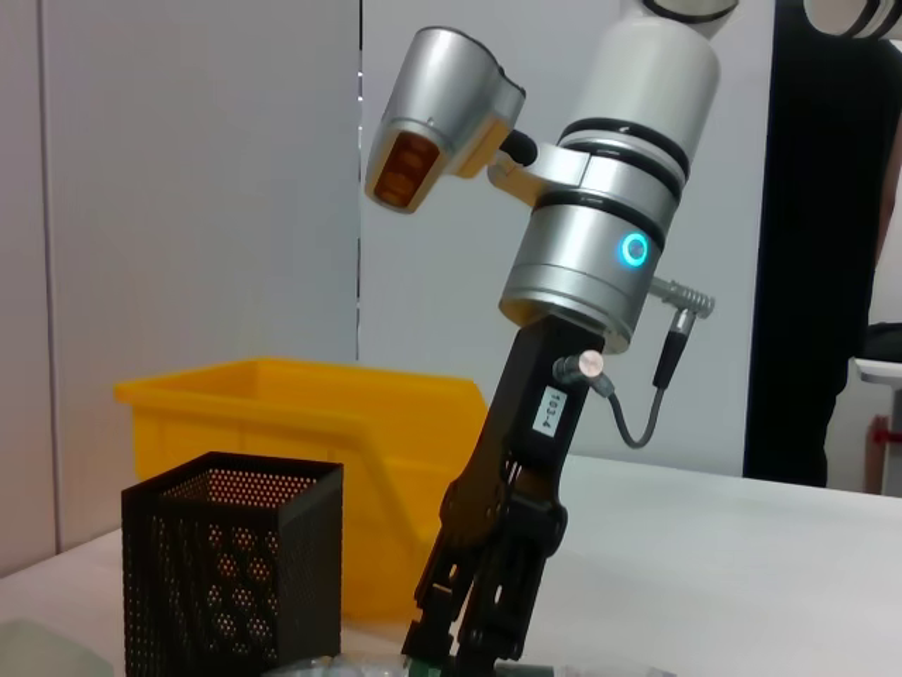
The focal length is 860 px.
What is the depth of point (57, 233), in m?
0.555
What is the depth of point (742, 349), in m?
0.807
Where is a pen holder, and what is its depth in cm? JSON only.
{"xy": [233, 578], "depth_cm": 34.7}
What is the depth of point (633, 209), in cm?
34.5
